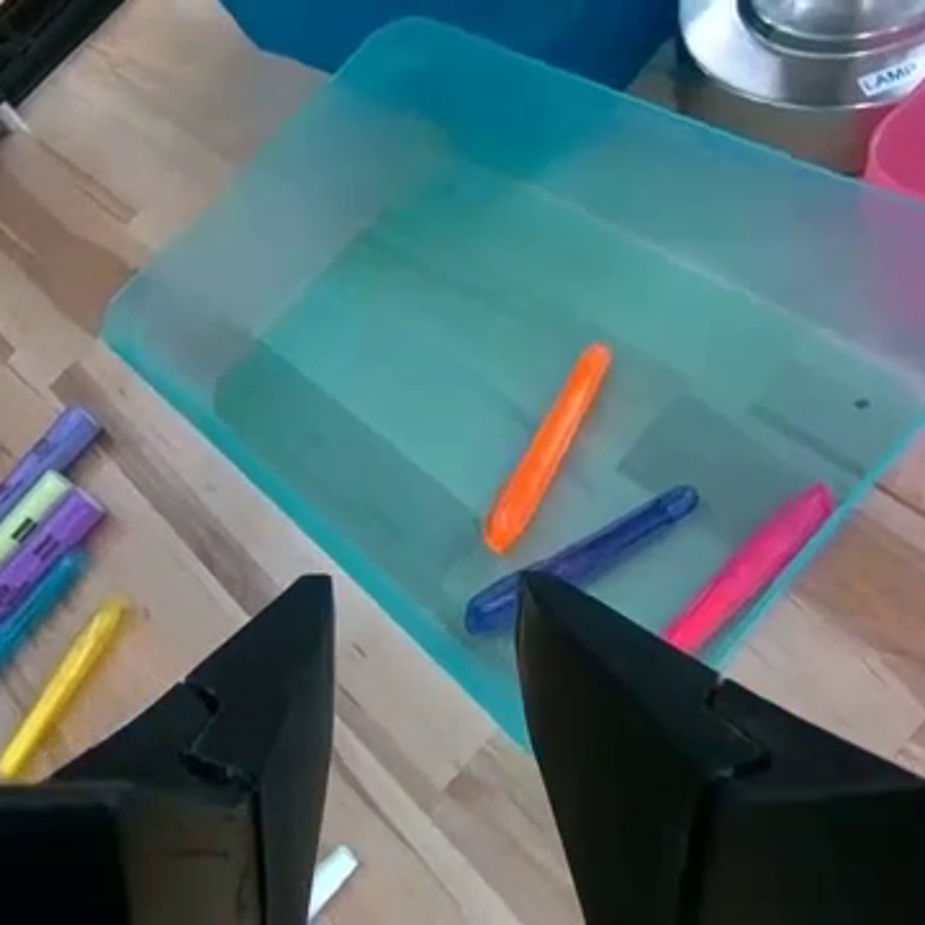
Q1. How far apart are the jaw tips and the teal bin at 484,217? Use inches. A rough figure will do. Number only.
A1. 11

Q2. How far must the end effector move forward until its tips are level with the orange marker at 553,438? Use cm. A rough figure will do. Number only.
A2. 19

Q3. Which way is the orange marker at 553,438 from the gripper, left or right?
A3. right

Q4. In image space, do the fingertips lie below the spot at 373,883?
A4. no

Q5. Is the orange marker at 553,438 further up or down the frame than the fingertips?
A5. up

